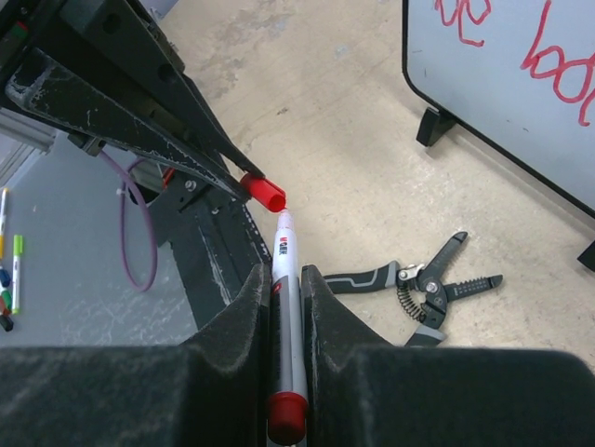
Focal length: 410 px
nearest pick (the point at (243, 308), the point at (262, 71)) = The point at (243, 308).
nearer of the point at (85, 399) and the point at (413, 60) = The point at (85, 399).
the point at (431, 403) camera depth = 3.3 cm.
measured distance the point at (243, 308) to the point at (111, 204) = 53.7 cm.
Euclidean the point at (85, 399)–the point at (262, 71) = 49.9 cm.
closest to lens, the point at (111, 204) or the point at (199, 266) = The point at (199, 266).
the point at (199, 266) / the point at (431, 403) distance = 43.4 cm.
